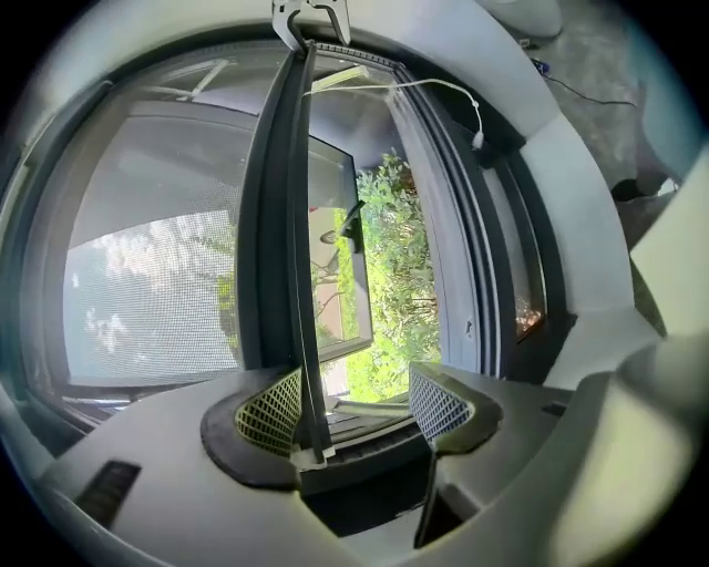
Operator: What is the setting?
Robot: Indoors, facing a window
Operator: Farther one, the bar at pixel (301, 277) or the spot at (448, 207)?
Robot: the spot at (448, 207)
Operator: Between the spot at (295, 151) and the spot at (324, 134), which is at greater depth?
Robot: the spot at (324, 134)
Operator: Do you think the spot at (325, 351) or the spot at (394, 178) is closer to the camera?
Robot: the spot at (325, 351)
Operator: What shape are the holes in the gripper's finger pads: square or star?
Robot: Square
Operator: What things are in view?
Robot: A dark-framed window with a mesh screen, a white cord, green foliage outside, and gripper jaws.
Operator: From where this photo was taken, how far away is the spot at (297, 209) (cm)?
Robot: 11.8 cm
